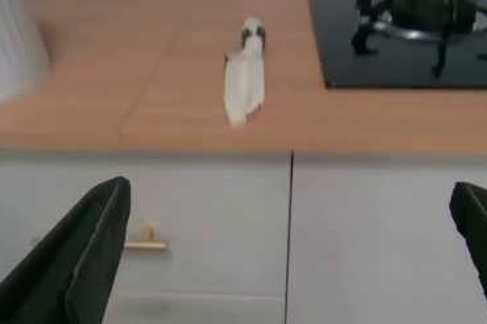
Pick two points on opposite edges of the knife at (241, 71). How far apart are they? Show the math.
True span ≈ 4.1 cm
Edge pixels: (223, 71), (264, 72)
Span in pixels = √((264 − 223)² + (72 − 71)²) = 41 px
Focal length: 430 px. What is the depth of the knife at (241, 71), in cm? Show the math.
Distance = focal length × true span ÷ span in pixels = 430 × 4.1 ÷ 41 = 43.0 cm
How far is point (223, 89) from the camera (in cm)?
41.3
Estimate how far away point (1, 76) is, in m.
0.395
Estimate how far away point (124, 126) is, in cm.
36.0
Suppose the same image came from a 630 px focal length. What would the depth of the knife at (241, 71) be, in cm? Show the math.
Distance = focal length × true span ÷ span in pixels = 630 × 4.1 ÷ 41 = 63.0 cm
